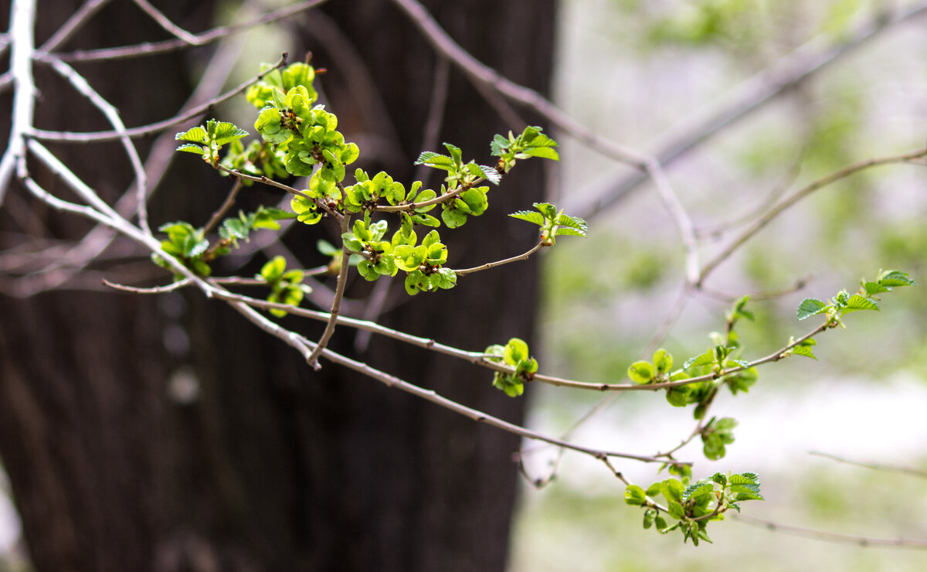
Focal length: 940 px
depth of point (388, 197)
Options: 4.0 inches | 7.2 inches | 13.0 inches
13.0 inches
Is the leaf cluster @ (694, 502) less than 30 inches away from where the picture was taken?
Options: Yes | No
Yes
Any idea how far the leaf cluster @ (694, 502) is from point (372, 200)?
Options: 6.3 inches | 4.2 inches | 9.5 inches
6.3 inches
So how far away from us is the green leaf pair @ (856, 298) in this picture?
Options: 113.1 inches | 27.2 inches | 13.4 inches | 55.5 inches
13.4 inches
please estimate depth for point (732, 491)
Options: 27.7 inches | 56.7 inches | 13.5 inches
13.5 inches
